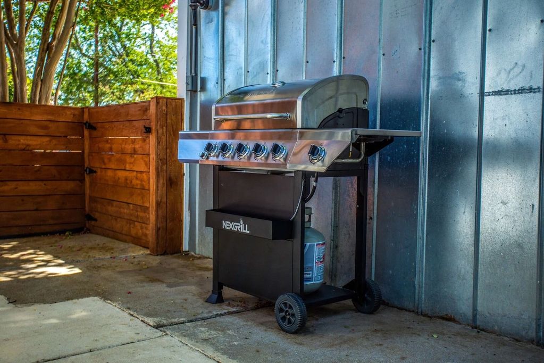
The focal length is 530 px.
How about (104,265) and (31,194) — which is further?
(31,194)

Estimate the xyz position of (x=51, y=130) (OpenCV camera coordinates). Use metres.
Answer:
(-2.57, -0.60, 6.20)

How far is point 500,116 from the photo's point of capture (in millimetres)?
3018

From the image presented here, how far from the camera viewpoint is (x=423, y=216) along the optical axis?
3398 millimetres

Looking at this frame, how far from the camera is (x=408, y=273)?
3.51 m

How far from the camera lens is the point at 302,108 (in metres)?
2.94

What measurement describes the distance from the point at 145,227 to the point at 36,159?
166 cm

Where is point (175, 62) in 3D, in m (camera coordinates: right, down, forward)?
(-2.65, -3.25, 14.57)

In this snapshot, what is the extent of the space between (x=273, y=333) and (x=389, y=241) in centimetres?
107

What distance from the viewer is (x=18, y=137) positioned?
5.99 meters

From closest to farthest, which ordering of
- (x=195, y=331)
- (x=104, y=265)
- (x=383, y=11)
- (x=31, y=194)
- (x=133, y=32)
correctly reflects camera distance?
1. (x=195, y=331)
2. (x=383, y=11)
3. (x=104, y=265)
4. (x=31, y=194)
5. (x=133, y=32)

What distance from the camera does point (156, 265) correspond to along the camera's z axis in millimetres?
4836

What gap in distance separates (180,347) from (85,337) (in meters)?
0.55

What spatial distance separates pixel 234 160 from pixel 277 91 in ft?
1.59

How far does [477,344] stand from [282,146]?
4.99 feet

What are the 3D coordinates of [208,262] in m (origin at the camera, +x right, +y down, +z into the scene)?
(-0.60, 0.76, 5.04)

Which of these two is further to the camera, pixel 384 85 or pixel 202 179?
pixel 202 179

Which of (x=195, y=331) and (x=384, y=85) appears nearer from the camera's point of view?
(x=195, y=331)

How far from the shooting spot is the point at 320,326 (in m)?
3.21

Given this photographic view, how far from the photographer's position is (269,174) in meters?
3.26

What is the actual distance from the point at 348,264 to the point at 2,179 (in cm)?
416

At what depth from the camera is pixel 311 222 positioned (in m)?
4.20

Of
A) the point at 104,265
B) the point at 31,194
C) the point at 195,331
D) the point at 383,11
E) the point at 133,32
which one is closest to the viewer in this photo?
the point at 195,331
